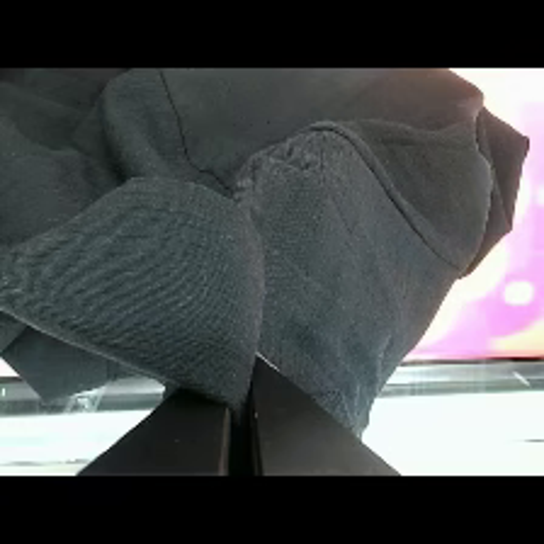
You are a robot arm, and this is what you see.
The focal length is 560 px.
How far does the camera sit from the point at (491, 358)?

The camera is 39.8 centimeters from the point at (491, 358).

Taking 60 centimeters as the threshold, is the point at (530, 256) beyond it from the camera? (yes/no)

No

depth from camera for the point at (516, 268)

Its depth is about 38.0 centimeters.

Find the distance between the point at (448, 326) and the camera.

Its depth is about 39.1 centimeters.

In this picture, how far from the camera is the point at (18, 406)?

That's 41.0 centimeters.

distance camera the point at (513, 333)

About 39.3 centimeters.

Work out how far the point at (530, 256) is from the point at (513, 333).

roughly 5.6 centimeters

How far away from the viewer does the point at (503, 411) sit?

It's 40.8 centimeters away.

